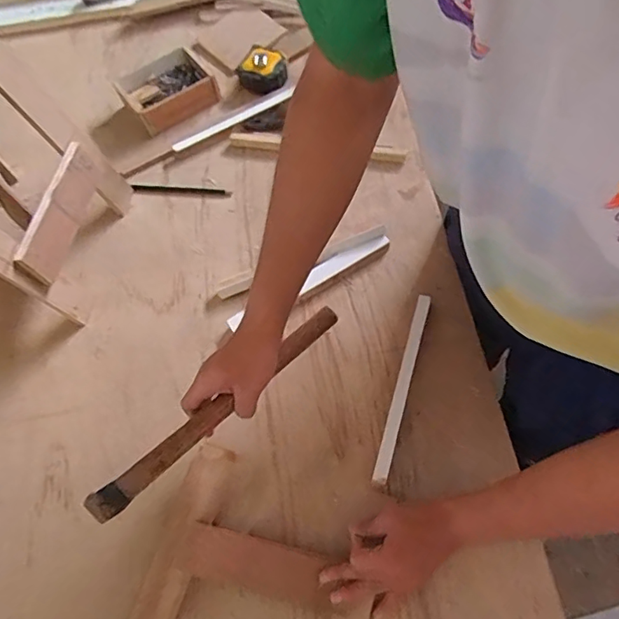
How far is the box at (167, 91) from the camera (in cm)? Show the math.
Edge pixels: (131, 111), (208, 70)
Actual size ≈ 14.9 cm
Size in the image = √((208 - 131)² + (111 - 70)²) = 87 px
Focal length ≈ 500 px
Distance = focal length · actual size / size in the image = 500 · 14.9 / 87 = 85.6 cm
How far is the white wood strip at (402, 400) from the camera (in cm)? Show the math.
Edge pixels: (424, 295), (377, 487)
Actual size ≈ 24.8 cm
Size in the image = √((424 - 377)² + (487 - 295)²) = 198 px
Distance = focal length · actual size / size in the image = 500 · 24.8 / 198 = 62.6 cm
